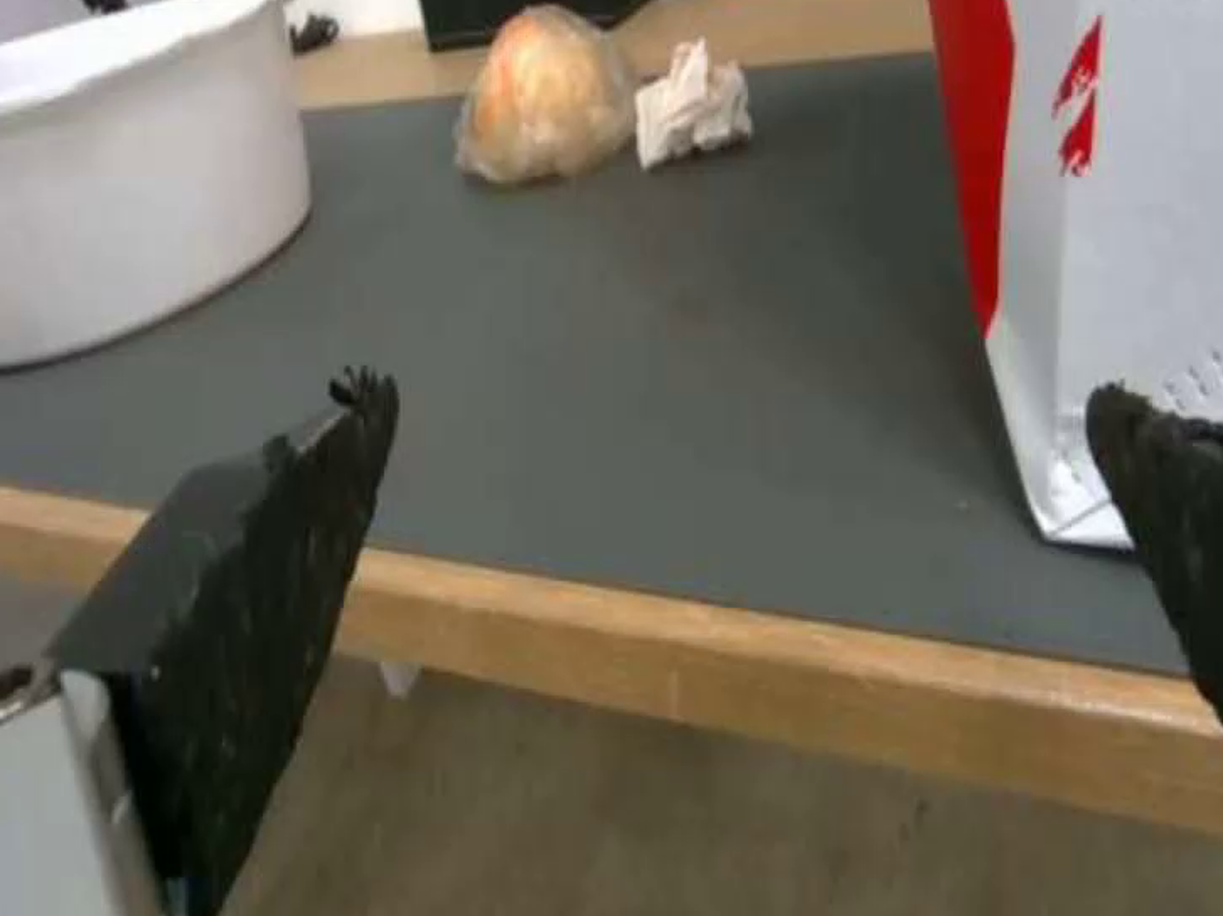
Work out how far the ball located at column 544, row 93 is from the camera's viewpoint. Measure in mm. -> I'd estimate 427mm.
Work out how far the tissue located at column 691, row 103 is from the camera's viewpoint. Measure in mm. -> I'd estimate 417mm.
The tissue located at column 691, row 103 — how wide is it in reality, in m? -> About 0.059m across.
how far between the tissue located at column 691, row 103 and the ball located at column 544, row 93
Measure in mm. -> They're about 77mm apart.
